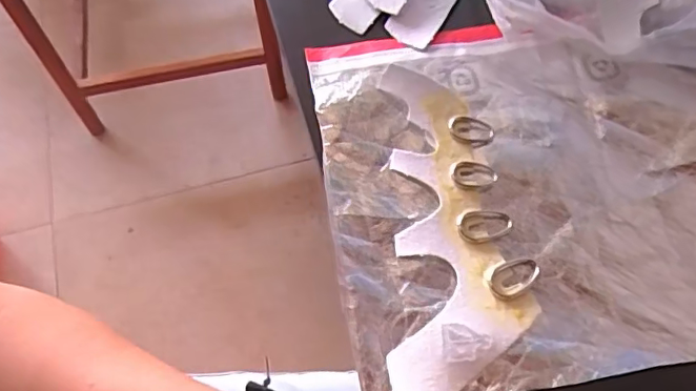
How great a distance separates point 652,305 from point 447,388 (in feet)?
0.417

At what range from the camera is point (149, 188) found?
1.189m

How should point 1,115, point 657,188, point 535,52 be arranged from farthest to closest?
1. point 1,115
2. point 535,52
3. point 657,188

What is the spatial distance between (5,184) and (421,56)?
1162 mm

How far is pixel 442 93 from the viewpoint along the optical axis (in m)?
0.391

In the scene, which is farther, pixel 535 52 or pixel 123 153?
pixel 123 153

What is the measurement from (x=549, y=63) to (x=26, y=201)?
116.5cm

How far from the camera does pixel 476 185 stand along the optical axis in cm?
36.0

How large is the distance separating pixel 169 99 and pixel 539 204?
1074 millimetres

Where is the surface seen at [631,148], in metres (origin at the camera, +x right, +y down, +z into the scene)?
(0.181, -0.030, 0.374)

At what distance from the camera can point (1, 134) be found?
129.2 centimetres

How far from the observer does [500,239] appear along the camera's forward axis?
0.346m

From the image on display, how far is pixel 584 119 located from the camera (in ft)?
1.265

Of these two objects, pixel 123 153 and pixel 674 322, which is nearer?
pixel 674 322

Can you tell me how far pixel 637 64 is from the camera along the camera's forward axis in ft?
1.304

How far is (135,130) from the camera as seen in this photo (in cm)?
126.2

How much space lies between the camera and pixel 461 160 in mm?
369

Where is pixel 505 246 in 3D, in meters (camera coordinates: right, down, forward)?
(0.092, 0.030, 0.344)

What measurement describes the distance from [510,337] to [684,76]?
22.2cm

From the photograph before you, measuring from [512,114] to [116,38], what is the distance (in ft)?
3.986

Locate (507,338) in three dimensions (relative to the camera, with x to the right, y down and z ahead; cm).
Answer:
(8.5, 7.7, 31.3)

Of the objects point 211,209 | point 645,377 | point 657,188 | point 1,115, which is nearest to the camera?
point 645,377

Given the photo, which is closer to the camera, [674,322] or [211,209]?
[674,322]
